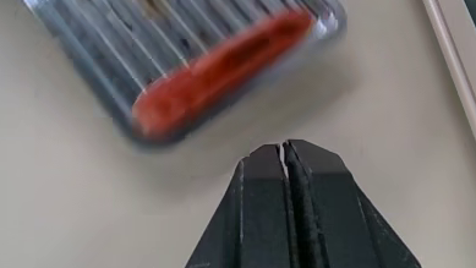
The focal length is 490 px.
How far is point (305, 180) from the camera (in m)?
0.07
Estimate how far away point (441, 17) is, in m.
0.25
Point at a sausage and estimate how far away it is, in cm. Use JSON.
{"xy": [175, 99], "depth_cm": 20.5}
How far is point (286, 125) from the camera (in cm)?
26.0
